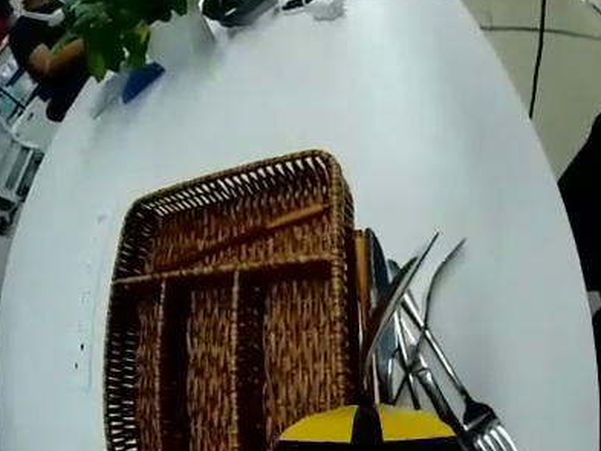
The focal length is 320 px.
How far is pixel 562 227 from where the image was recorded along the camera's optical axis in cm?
21.4

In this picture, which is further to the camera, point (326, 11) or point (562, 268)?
point (326, 11)

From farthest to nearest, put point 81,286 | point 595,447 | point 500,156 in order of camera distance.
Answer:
1. point 81,286
2. point 500,156
3. point 595,447

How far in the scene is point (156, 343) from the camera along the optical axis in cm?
30.3

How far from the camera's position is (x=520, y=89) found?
1.102 meters

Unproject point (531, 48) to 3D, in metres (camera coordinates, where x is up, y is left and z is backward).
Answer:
(1.008, -1.138, -1.186)

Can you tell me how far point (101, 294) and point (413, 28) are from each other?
58.0 cm

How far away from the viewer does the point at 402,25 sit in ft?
1.340

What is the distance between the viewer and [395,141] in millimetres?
311

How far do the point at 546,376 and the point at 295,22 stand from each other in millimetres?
628

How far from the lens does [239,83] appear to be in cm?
46.1

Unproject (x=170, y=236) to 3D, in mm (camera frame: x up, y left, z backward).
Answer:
(-8, 154, -358)

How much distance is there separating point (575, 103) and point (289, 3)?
52.87 inches

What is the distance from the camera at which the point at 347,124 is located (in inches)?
13.47

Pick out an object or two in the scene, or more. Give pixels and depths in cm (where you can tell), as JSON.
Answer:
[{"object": "white table", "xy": [338, 94], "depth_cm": 37.2}, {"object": "slim metal utensil", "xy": [396, 294]}, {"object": "brown wicker tray", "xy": [139, 353], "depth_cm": 30.5}]

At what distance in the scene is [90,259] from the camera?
421 mm

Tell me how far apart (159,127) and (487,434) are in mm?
590

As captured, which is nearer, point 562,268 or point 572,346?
point 572,346
